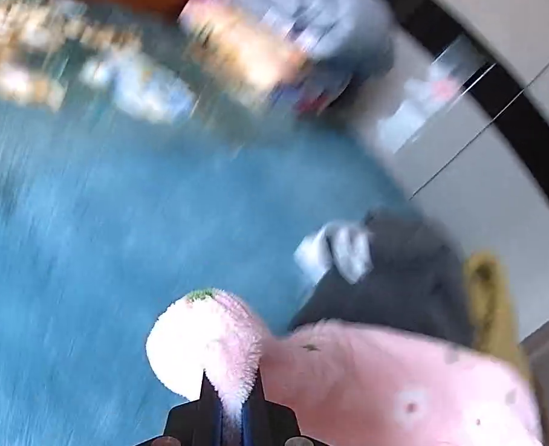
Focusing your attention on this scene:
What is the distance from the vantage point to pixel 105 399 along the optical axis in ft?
0.532

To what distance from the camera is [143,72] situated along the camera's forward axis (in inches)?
20.89

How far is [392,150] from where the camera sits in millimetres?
1731

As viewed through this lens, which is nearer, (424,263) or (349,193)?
(424,263)

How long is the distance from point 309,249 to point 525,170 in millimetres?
1635

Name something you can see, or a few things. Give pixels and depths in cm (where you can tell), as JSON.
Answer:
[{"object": "pink garment", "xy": [413, 393]}, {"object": "dark grey garment", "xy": [395, 272], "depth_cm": 36.6}, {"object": "blue blanket", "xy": [8, 302], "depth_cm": 15.7}]

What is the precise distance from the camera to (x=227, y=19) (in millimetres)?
872

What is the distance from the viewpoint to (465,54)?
1.491 meters

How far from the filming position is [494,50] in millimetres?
1430

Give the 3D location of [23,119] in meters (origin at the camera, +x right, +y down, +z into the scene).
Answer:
(-0.216, -0.100, 0.267)

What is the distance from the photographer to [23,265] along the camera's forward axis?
0.591 feet

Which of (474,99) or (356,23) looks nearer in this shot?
(356,23)

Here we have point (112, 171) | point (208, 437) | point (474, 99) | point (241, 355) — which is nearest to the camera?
point (208, 437)

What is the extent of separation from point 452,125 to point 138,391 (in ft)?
5.886

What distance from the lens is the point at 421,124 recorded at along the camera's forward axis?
165.5 centimetres

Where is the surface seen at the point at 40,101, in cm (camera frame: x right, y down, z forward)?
(-22.4, -13.0, 30.4)

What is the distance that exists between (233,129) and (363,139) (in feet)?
4.198

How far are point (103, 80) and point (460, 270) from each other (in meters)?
0.482
